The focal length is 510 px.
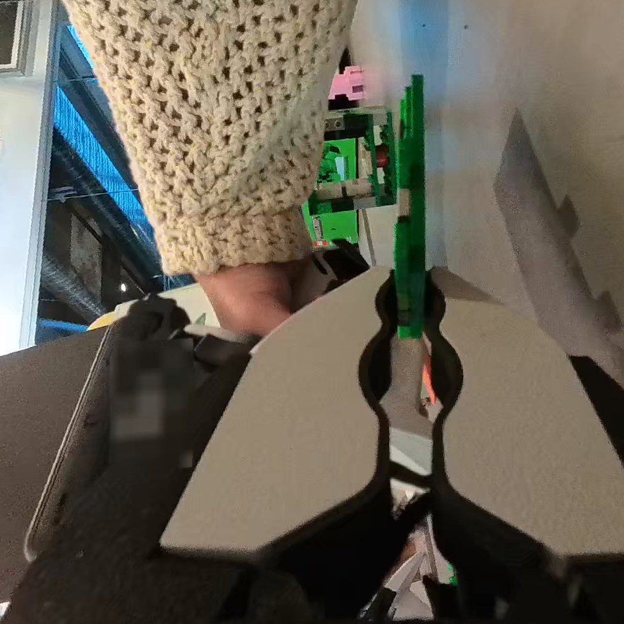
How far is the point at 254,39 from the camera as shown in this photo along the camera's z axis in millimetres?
202

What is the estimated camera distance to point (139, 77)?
216mm

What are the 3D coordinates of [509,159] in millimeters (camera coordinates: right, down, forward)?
(61, -46, 146)

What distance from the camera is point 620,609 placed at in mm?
52

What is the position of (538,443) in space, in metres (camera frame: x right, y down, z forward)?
(0.035, 0.020, 0.073)

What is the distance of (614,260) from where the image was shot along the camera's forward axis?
97 millimetres

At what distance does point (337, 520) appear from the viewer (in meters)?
0.068

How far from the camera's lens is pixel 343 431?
0.263ft

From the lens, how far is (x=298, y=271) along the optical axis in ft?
0.869

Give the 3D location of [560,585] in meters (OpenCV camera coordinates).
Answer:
(0.030, 0.032, 0.055)

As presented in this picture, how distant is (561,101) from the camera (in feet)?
0.359

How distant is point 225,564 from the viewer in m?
0.066
